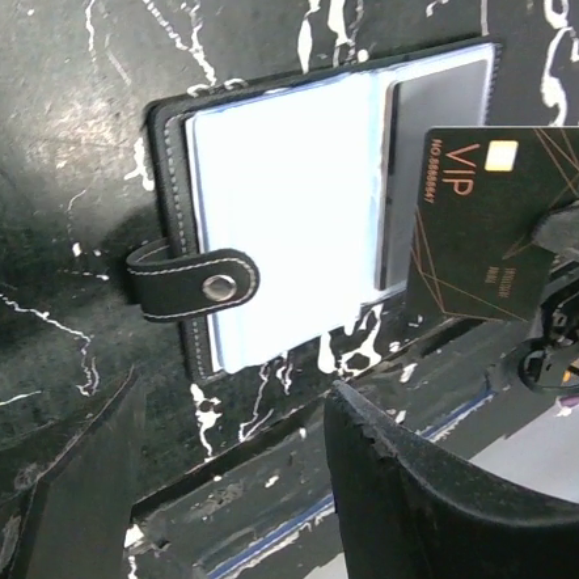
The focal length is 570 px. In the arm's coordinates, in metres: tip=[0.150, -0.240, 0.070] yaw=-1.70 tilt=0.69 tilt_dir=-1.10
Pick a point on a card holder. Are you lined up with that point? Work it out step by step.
Card holder: pixel (193, 282)
Spot straight below the gripper: (155, 322)
Offset right in the image ≈ 0.009 m
Offset up in the image ≈ 0.015 m
Image right, in the arm's axes = (cos(yaw), sin(yaw)) = (cos(-1.70), sin(-1.70)) = (-0.129, -0.992)
Image up, in the arm's axes = (-sin(yaw), cos(yaw)) = (0.992, -0.129)
Move = offset right × image right + offset up × image up = 0.009 × (-0.129, -0.992) + 0.015 × (0.992, -0.129) = (0.014, -0.011) m
Goal = tip + move = (0.150, -0.240) + (0.014, -0.011) = (0.164, -0.251) m
Distance to move = √(0.014² + (-0.011)²) = 0.018 m
Lined up (within 0.02 m)? 0.018 < 0.02, so yes
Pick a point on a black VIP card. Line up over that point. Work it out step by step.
Black VIP card: pixel (501, 170)
Spot straight below the gripper: (155, 322)
Offset right in the image ≈ 0.120 m
Offset up in the image ≈ 0.039 m
Image right, in the arm's axes = (cos(yaw), sin(yaw)) = (cos(-1.70), sin(-1.70)) = (-0.129, -0.992)
Image up, in the arm's axes = (-sin(yaw), cos(yaw)) = (0.992, -0.129)
Move = offset right × image right + offset up × image up = 0.120 × (-0.129, -0.992) + 0.039 × (0.992, -0.129) = (0.023, -0.124) m
Goal = tip + move = (0.150, -0.240) + (0.023, -0.124) = (0.173, -0.364) m
Distance to move = √(0.023² + (-0.124)²) = 0.126 m
Already lined up (within 0.02 m)? 0.126 ≥ 0.02, so no
